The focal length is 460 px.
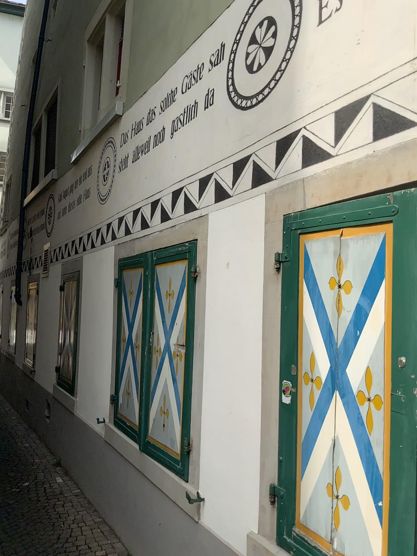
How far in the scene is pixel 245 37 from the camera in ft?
8.78

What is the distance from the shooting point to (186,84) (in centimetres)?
337

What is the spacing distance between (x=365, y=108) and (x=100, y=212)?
3.56 metres

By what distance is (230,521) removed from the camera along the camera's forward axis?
95.7 inches

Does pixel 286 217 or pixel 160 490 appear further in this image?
pixel 160 490

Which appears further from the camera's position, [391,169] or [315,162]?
[315,162]

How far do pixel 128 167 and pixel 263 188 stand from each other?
7.24 ft

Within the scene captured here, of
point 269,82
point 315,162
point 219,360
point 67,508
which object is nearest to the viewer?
point 315,162

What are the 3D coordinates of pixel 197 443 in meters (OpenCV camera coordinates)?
(-0.06, 1.03, 2.78)

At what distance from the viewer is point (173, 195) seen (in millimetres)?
3285

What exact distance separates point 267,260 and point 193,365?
39.7 inches

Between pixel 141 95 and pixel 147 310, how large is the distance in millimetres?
2043

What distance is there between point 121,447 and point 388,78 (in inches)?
132

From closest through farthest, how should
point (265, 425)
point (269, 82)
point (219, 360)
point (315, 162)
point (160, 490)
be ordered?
point (315, 162) → point (265, 425) → point (269, 82) → point (219, 360) → point (160, 490)

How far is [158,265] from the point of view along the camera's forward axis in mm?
3459

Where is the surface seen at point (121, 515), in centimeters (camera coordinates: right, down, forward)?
(-71, 200, 381)

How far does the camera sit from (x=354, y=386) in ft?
5.80

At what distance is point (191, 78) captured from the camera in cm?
332

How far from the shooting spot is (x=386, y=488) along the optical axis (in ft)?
5.25

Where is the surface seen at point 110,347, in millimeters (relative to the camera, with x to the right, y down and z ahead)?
(-899, 701, 4293)

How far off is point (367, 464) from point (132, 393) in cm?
237

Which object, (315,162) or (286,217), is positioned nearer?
(315,162)

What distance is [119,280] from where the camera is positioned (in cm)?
428
